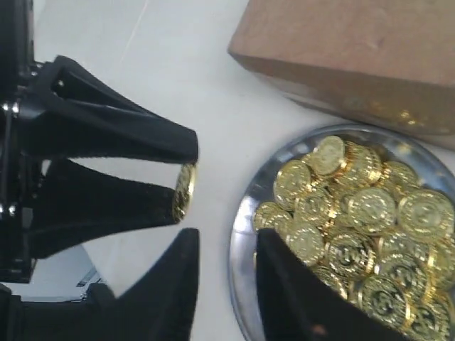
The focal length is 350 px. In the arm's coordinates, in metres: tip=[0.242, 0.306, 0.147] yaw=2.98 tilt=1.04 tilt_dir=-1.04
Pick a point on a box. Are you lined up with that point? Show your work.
Box: at (372, 62)
Going straight down, the gripper lands at: (410, 273)
Offset right in the image ~ 0.030 m (measured in the arm's xy plane; from this camera angle, the point appears left of the landing spot)
Offset up in the image ~ 0.100 m
Image right, in the arm's axes = (cos(yaw), sin(yaw)) = (cos(2.98), sin(2.98)) = (-0.987, 0.161)
Image up, in the arm's axes = (-sin(yaw), cos(yaw)) = (-0.161, -0.987)
Move = offset right * image right + offset up * image up = 0.030 * (-0.987, 0.161) + 0.100 * (-0.161, -0.987) = (-0.046, -0.094) m
Target = tip + move = (0.242, 0.306) + (-0.046, -0.094) = (0.196, 0.212) m
Length of the move = sqrt((-0.046)**2 + (-0.094)**2) = 0.105 m
Lined up (within 0.02 m)? 0.105 >= 0.02, so no
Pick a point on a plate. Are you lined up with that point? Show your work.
Plate: at (400, 148)
Going straight down, the gripper lands at: (410, 273)
Offset right in the image ~ 0.005 m (measured in the arm's xy plane; from this camera angle, the point appears left of the landing spot)
Offset up in the image ~ 0.087 m
Image right, in the arm's axes = (cos(yaw), sin(yaw)) = (cos(2.98), sin(2.98)) = (-0.987, 0.161)
Image up, in the arm's axes = (-sin(yaw), cos(yaw)) = (-0.161, -0.987)
Move = offset right * image right + offset up * image up = 0.005 * (-0.987, 0.161) + 0.087 * (-0.161, -0.987) = (-0.019, -0.085) m
Target = tip + move = (0.242, 0.306) + (-0.019, -0.085) = (0.223, 0.221) m
Length of the move = sqrt((-0.019)**2 + (-0.085)**2) = 0.087 m
Lined up (within 0.02 m)? 0.087 >= 0.02, so no
